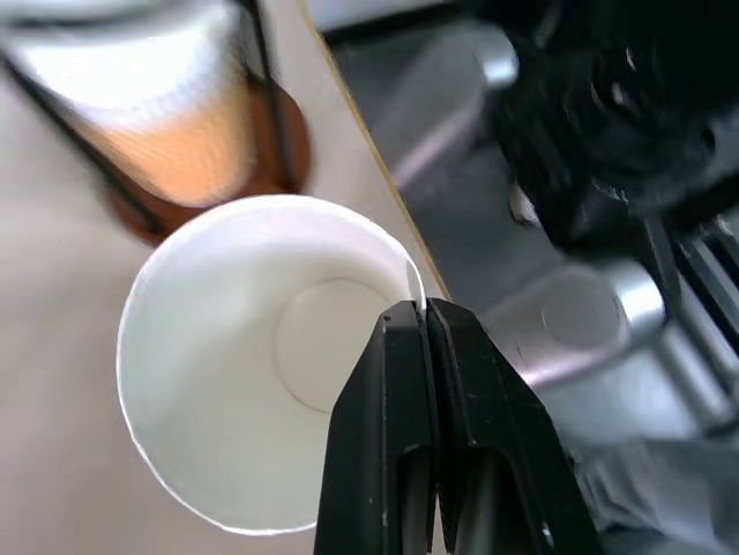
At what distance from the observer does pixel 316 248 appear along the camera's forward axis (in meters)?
0.12

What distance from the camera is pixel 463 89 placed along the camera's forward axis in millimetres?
367

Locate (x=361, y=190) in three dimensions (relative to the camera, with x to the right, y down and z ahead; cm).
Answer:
(-0.4, -4.6, 23.5)

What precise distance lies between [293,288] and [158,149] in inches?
2.80

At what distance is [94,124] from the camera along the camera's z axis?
14.2cm

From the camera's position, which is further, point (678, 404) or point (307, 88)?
point (678, 404)

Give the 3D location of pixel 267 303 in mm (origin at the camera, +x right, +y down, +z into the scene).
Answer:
(-34, 8, 153)

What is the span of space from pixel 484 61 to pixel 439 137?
75 millimetres

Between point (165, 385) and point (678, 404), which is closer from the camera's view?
point (165, 385)

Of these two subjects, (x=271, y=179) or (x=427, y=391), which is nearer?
(x=427, y=391)

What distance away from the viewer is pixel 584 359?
0.33 metres

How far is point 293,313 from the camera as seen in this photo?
16.5 centimetres

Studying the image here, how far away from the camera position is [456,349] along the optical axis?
0.233ft

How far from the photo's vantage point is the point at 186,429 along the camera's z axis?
0.11 meters

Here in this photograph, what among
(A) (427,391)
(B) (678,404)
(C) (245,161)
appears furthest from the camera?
(B) (678,404)

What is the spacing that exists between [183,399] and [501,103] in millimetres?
339

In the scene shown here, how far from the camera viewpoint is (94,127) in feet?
0.47

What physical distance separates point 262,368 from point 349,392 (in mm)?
100

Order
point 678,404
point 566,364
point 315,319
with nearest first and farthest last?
point 315,319 < point 566,364 < point 678,404

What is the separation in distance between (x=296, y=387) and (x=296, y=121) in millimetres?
142

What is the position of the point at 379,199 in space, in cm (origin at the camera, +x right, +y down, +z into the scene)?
(0.5, -4.1, 23.5)

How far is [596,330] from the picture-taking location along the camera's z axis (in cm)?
32.1
